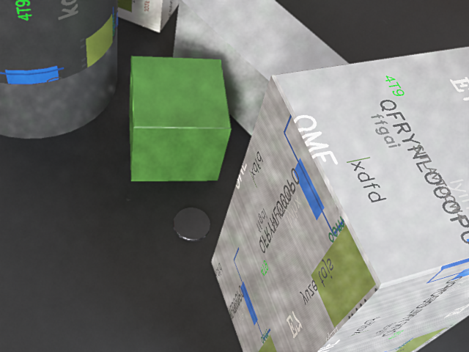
Prompt: Relative to the camera, is pixel (141, 92) farther off than pixel (166, 17)?
Response: No.

Prompt: Which is the more faraway one, the cube at (177, 119) or pixel (361, 130)?
Response: The cube at (177, 119).

Prompt: Depth reading at the coin at (191, 224)?
Response: Around 10.7in.

Prompt: Tell me the distance between the coin at (191, 224) and pixel (426, 83).
Response: Around 5.4in.

Prompt: I'd like to know how much farther pixel (194, 224) is than pixel (426, 83) from where the camera is.
Response: Around 4.0in.

